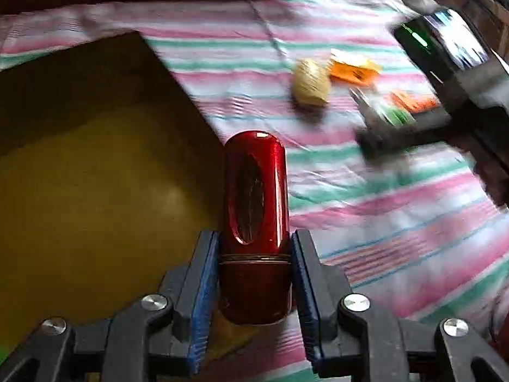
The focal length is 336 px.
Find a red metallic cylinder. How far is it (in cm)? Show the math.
Location: (255, 224)
Edges: (222, 227), (289, 227)
Span in the image = 289 - 222 = 67 px
Real span: about 2.3 cm
Distance = focal length * real span / span in the image = 336 * 2.3 / 67 = 11.5 cm
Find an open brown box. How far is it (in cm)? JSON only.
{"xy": [70, 172], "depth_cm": 24.9}
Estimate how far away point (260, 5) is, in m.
0.486
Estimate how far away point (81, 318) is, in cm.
18.2
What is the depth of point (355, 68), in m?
0.400
